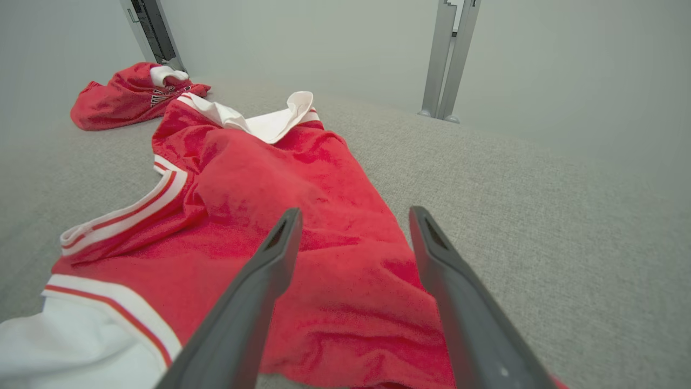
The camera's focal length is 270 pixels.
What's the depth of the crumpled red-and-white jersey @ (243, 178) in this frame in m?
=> 0.184 m.
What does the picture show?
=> Two dark gripper fingers reach over red and white clothing lying on a grey surface, with pale panels behind.
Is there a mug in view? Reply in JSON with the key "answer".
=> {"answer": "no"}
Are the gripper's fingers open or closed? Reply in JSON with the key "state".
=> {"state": "open"}
